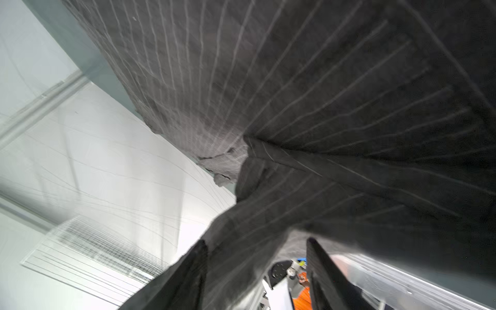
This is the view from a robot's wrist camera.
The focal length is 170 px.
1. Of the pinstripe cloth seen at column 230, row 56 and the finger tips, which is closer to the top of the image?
The pinstripe cloth seen at column 230, row 56
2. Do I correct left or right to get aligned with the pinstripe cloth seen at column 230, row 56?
Left
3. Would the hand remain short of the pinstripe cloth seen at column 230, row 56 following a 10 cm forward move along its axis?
No
